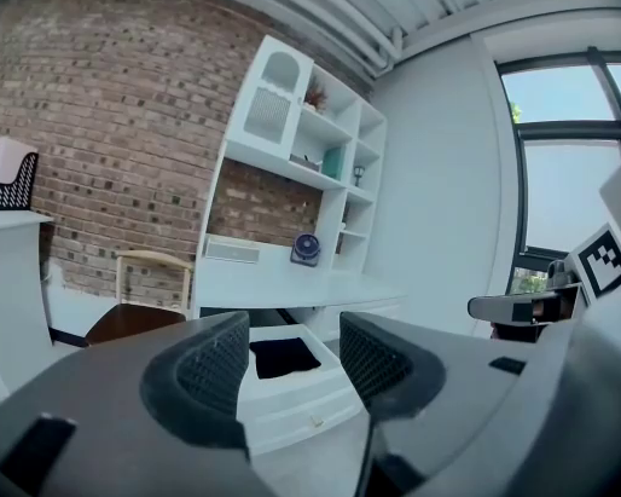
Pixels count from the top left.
- distance from the surface at (178, 289) to the surface at (291, 134): 1.03m
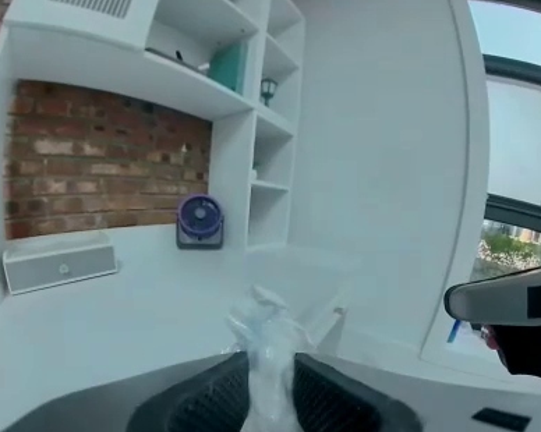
- distance from the surface at (368, 177) to the surface at (202, 180): 0.75m
